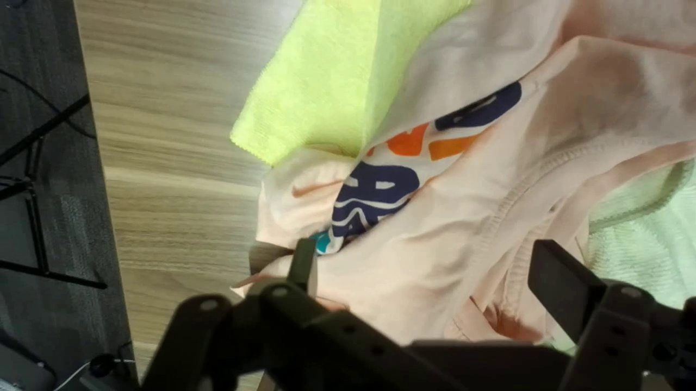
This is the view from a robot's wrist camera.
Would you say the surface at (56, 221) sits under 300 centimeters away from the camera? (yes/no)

yes

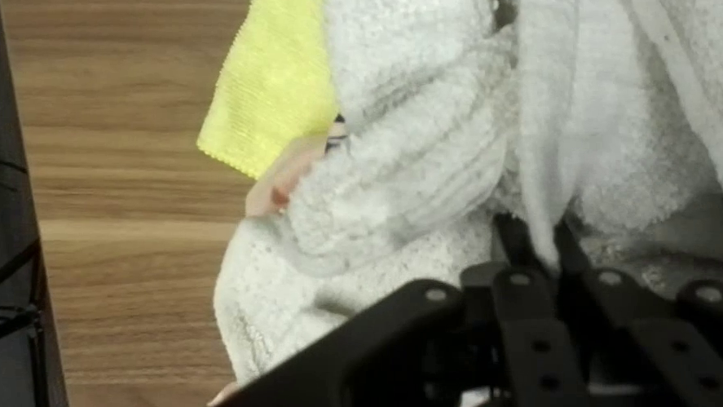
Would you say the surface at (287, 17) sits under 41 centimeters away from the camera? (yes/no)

yes

